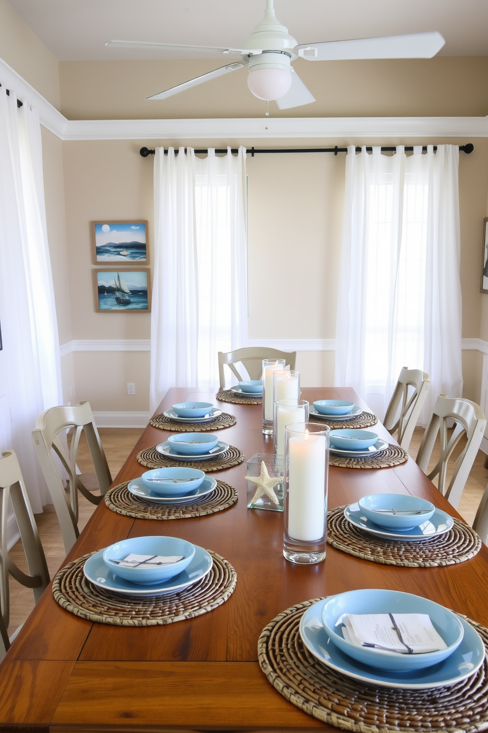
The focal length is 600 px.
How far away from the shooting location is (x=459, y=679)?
2.63 ft

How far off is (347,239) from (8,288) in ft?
9.06

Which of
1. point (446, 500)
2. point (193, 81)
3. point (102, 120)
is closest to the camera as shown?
point (446, 500)

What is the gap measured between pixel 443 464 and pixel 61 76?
178 inches

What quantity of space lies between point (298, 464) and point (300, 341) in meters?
4.02

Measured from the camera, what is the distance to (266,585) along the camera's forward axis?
3.74ft

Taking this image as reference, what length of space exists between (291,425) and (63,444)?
3173mm

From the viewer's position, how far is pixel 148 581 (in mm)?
1104

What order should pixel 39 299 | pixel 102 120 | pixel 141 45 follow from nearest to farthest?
pixel 141 45
pixel 39 299
pixel 102 120

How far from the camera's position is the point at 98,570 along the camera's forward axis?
3.79ft

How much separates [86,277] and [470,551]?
4.39 m

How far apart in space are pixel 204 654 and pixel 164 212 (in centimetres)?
434

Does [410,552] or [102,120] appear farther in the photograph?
[102,120]

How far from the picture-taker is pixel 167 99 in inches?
193

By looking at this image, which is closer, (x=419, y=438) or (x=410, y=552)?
(x=410, y=552)

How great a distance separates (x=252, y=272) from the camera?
16.7 feet

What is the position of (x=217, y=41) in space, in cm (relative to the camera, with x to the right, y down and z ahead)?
(-21, -248, 459)

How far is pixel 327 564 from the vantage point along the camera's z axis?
122cm

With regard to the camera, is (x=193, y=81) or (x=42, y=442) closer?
(x=42, y=442)

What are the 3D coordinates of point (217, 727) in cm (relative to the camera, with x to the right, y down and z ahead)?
(-4, 47, 79)

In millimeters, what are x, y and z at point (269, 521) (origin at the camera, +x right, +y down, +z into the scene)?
(62, 378, 1461)

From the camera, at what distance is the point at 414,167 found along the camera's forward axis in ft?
15.9

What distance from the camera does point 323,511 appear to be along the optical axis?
1193 millimetres
